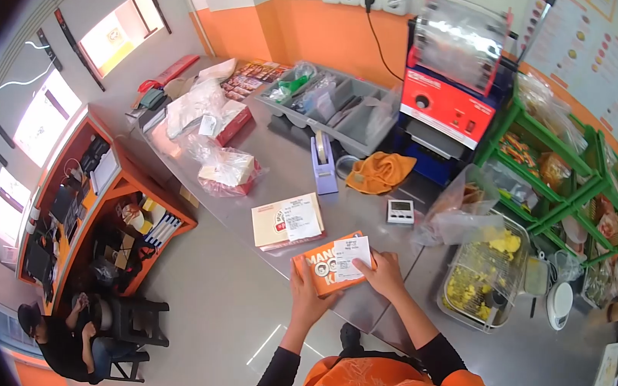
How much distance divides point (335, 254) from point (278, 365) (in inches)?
10.99

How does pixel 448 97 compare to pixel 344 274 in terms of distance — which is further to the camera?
pixel 344 274

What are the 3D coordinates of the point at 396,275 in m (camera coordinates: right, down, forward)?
(0.182, 0.174, 0.451)

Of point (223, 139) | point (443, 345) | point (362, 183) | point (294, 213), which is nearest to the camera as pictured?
point (443, 345)

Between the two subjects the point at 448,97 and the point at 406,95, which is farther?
the point at 406,95

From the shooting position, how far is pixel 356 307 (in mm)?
869

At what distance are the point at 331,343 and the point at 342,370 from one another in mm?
1024

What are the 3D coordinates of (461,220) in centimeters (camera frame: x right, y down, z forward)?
(31.4, 5.6, 41.0)

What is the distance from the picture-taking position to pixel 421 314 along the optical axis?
37.8 cm

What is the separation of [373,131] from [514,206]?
49.1cm

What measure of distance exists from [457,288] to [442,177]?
329mm

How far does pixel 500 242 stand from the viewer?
46.1 cm

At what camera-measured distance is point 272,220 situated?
23.18 inches

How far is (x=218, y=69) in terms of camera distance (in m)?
1.108

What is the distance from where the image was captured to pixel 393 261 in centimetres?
48.5

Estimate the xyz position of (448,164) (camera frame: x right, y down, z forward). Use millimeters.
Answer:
(438, -95, 646)

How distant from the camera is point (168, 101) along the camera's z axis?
120.7 centimetres

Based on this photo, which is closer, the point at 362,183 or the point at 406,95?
the point at 406,95

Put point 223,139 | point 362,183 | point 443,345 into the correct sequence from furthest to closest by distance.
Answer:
1. point 223,139
2. point 362,183
3. point 443,345

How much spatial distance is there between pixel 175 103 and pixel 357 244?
3.756 feet

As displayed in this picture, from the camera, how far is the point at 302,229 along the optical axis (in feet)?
1.840

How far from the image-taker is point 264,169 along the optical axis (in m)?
0.742

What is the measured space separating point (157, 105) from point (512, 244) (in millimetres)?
1817
